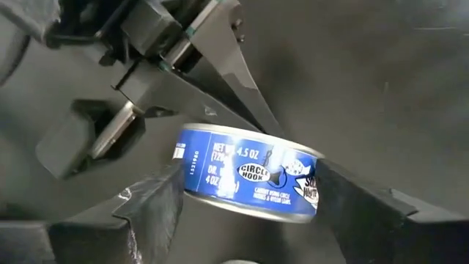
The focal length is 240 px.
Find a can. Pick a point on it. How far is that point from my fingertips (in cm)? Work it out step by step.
Where the fingertips would meet: pixel (256, 171), depth ≈ 10.9 cm
Can: pixel (250, 168), depth ≈ 9.8 cm
Forward = object depth - fingertip depth = 9.8 - 10.9 = -1.1 cm
Right of the fingertips ≈ -0.4 cm
Down from the fingertips ≈ -0.3 cm
Total distance = sqrt(forward^2 + right^2 + down^2) = sqrt((-1.1)^2 + (-0.4)^2 + (-0.3)^2) = 1.2 cm
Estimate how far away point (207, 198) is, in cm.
9.9
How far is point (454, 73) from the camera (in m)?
0.160
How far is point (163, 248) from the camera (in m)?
0.081
